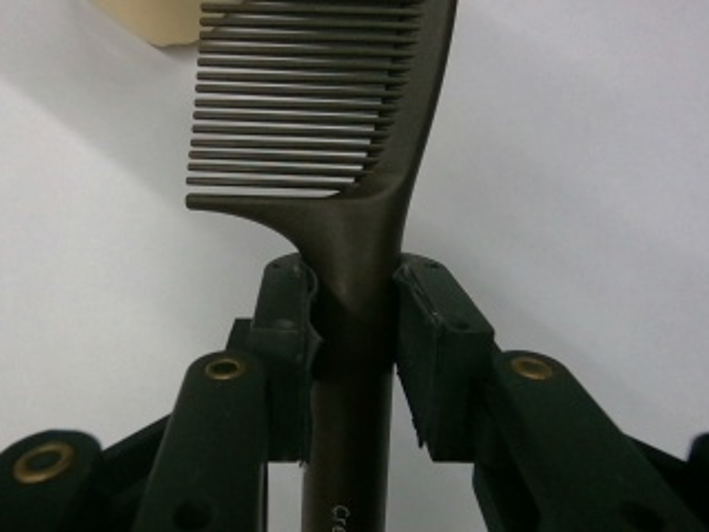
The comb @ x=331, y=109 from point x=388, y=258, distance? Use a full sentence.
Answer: The comb @ x=331, y=109 and point x=388, y=258 are 26 mm apart.
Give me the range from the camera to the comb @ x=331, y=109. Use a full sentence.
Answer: The range from the camera to the comb @ x=331, y=109 is 77 mm.
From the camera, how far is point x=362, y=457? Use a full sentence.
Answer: Relative to the camera, point x=362, y=457 sits at a depth of 86 mm.
